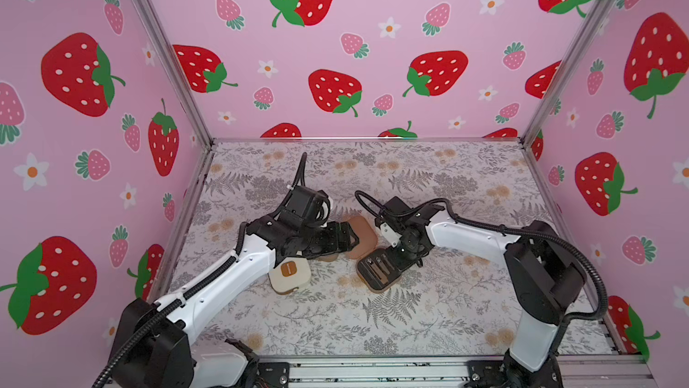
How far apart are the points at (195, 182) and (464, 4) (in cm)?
101.1
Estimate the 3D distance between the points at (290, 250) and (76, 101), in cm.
53.4
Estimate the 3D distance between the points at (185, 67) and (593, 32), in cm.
118.3
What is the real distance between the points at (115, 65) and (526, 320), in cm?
100.4
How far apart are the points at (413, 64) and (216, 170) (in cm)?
74.0
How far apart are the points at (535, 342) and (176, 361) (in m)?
0.561
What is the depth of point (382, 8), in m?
0.916
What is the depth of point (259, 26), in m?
0.946
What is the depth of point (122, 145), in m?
0.823
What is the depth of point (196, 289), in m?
0.463
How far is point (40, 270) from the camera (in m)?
0.600
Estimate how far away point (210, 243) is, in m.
0.977
